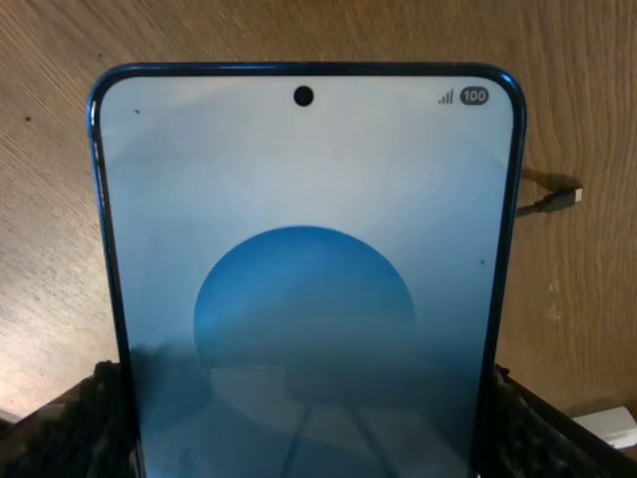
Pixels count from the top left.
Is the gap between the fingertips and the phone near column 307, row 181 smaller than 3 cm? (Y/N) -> N.
